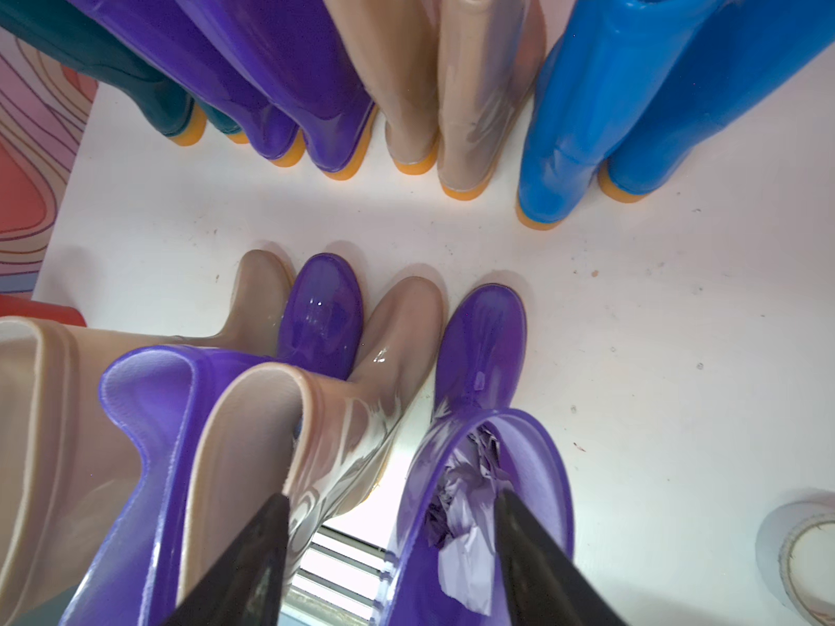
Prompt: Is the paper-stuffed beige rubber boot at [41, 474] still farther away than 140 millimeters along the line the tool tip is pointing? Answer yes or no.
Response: No

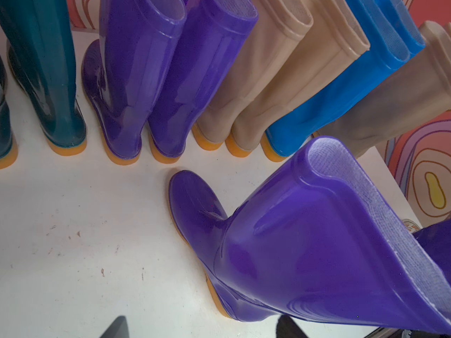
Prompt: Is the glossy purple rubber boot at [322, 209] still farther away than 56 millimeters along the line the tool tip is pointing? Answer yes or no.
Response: Yes

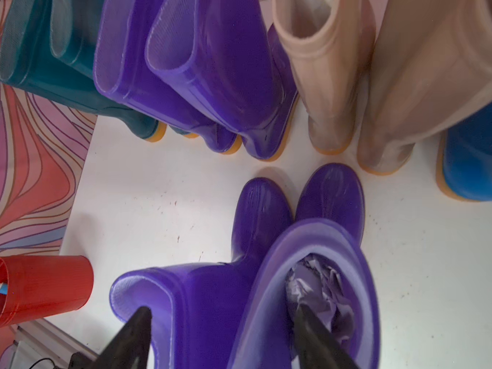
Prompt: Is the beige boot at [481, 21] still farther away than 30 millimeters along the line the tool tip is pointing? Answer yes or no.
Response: Yes

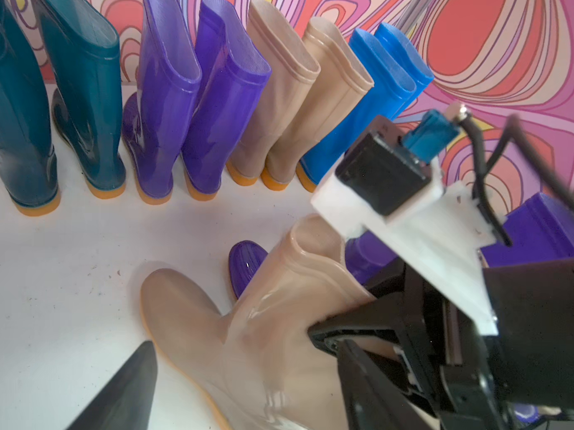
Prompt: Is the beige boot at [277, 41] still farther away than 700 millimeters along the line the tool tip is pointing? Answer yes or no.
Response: No

